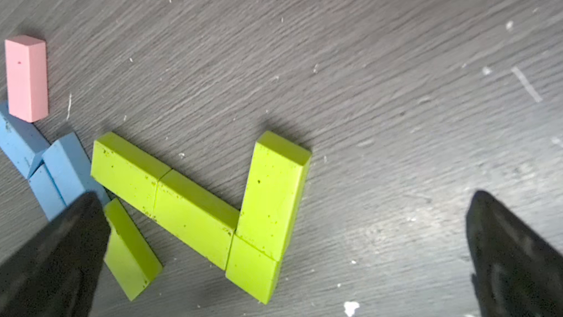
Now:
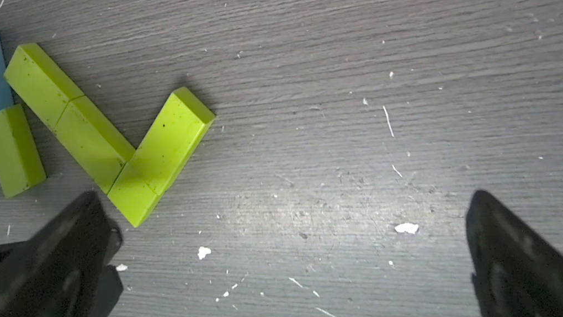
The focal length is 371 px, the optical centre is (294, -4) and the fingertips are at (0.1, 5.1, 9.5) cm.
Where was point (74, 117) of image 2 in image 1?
[167, 197]
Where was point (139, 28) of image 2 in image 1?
[202, 79]
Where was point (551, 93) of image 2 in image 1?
out of view
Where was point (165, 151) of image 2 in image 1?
[269, 209]
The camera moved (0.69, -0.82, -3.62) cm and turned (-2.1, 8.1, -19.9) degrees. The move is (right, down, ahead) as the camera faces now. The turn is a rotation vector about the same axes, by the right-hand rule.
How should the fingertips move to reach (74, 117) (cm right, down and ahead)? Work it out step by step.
Match in image 1: (167, 197)
Lens distortion: small, but non-square pixels can throw off triangulation
Estimated depth ~ 26.9 cm
Right of the camera ~ -15.9 cm
Down from the camera ~ 8.2 cm
Offset = (right, down, depth) - fingertips = (-15.9, 8.2, 26.9) - (0.1, 5.1, 9.5) = (-16.0, 3.1, 17.4) cm
Between the fingers? no
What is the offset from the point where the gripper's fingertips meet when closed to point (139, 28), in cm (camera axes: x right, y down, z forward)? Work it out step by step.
Match in image 1: (202, 79)
Lens distortion: small, but non-square pixels can throw off triangulation
Estimated depth ~ 26.5 cm
Right of the camera ~ -11.0 cm
Down from the camera ~ 2.1 cm
Offset = (right, down, depth) - fingertips = (-11.0, 2.1, 26.5) - (0.1, 5.1, 9.5) = (-11.1, -3.0, 17.0) cm
Between the fingers? no
